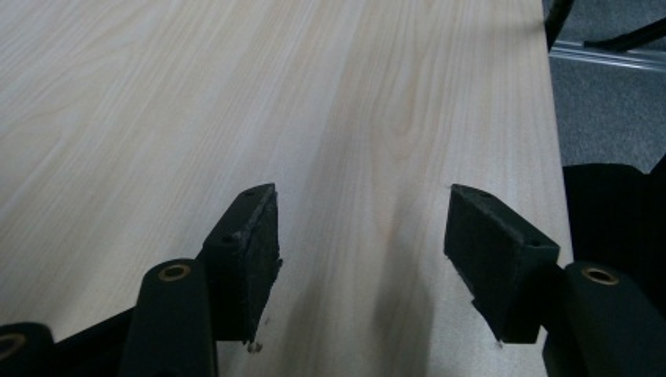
Identify whichever of the bare table at pixel (237, 95) and the spot at (146, 16) lies farther from the camera.
Answer: spot at (146, 16)
Is the spot at (365, 266) farther from the camera than the spot at (121, 44)?
Answer: no
Is the spot at (79, 181) more in the foreground than the spot at (80, 33)?
Answer: yes
What's the range from the camera to the spot at (10, 115) (m)?
Answer: 0.174
Distance from camera to the spot at (558, 308): does it exceed 0.2 m?
Answer: no
How far apart are the spot at (365, 266) and the bare table at pixel (237, 95) in real space, point to point (m)?
Answer: 0.111
